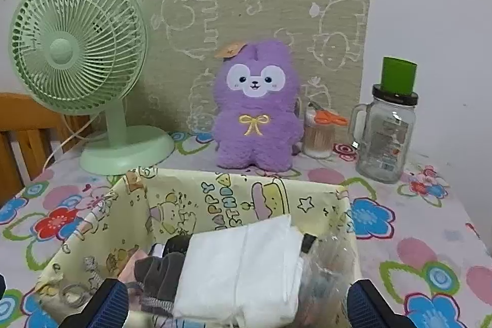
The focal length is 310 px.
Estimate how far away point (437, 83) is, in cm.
47.6
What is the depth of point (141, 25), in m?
0.340
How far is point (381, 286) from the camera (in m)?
0.282
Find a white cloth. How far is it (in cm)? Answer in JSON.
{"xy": [240, 273], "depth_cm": 18.5}
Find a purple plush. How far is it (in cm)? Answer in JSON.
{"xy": [257, 129], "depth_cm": 45.0}
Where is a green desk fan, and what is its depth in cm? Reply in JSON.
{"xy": [80, 32], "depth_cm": 31.6}
